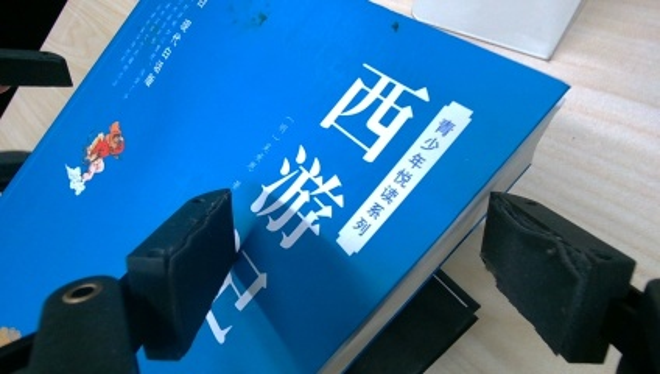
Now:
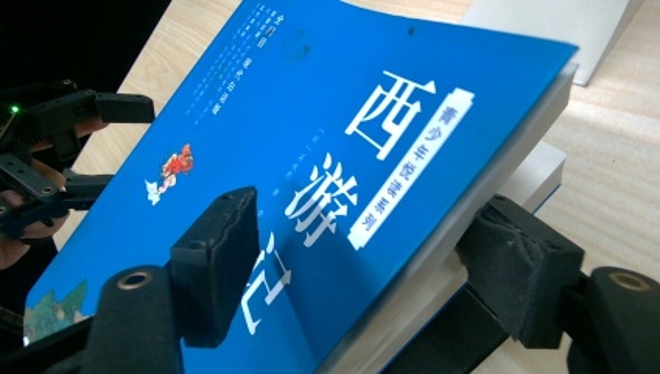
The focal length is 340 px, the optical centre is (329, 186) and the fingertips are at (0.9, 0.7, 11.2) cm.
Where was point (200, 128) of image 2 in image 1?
[130, 103]
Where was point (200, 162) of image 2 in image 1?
[133, 144]
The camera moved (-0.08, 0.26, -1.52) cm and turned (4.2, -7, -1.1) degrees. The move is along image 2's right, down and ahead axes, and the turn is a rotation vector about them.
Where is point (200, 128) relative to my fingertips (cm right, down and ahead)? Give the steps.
Match in image 1: (130, 103)
Lens distortion: small
Without the rotation = (130, 103) rotated by (-4.2, 7, 1.1) degrees = (186, 130)
Disparity in x = 186 - 200 = -14 px
Pixels from centre = 186 - 329 = -143 px
Depth = (focal length * move right - pixels from centre * move ahead) / disparity = (340 * (-0.08) - (-143) * (-1.52)) / (-14) = (-27.2 - 217.36) / (-14) = -244.56 / (-14) = 17.5 cm
Right of the camera = (x - centre x) * depth / focal length = (200 - 329) * 17.5 / 340 = -6.6 cm
Down from the camera = (y - centre y) * depth / focal length = (128 - 186) * 17.5 / 340 = -3.0 cm
From the fingertips = (right, down, depth) - fingertips = (-6.6, -3.0, 17.5) - (0.9, 0.7, 11.2) = (-7.5, -3.7, 6.3) cm
Between the fingers? no
